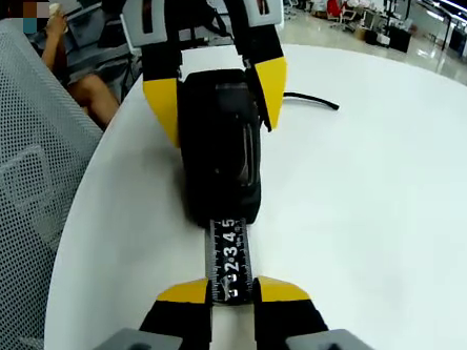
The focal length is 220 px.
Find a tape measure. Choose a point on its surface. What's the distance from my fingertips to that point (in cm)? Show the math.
Where the fingertips would meet: at (241, 276), depth ≈ 12.5 cm
Tape measure: at (229, 272), depth ≈ 11.8 cm
Ahead = object depth − fingertip depth = 11.8 − 12.5 = -0.7 cm
Right of the fingertips ≈ -0.7 cm
Down from the fingertips ≈ -0.6 cm
Distance = √(ahead² + right² + down²) = √((-0.7)² + (-0.7)² + (-0.6)²) = 1.2 cm
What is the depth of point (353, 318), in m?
0.10
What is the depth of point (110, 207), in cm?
16.3
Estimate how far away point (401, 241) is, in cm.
13.3
